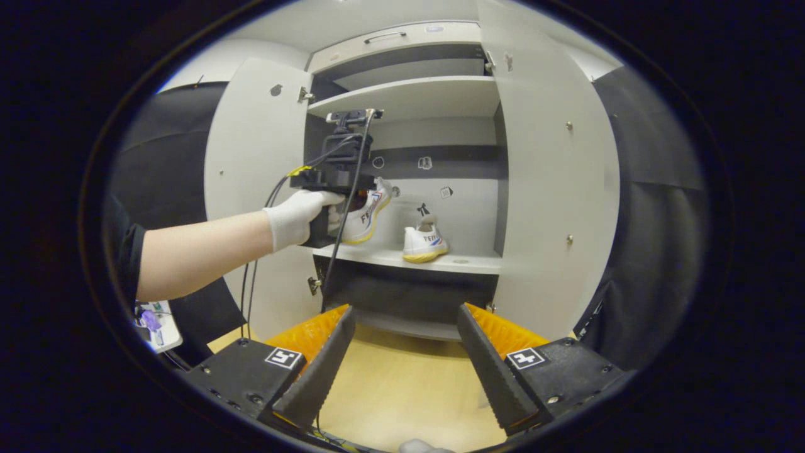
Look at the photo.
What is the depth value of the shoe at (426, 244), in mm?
416

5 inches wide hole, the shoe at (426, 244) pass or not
Yes

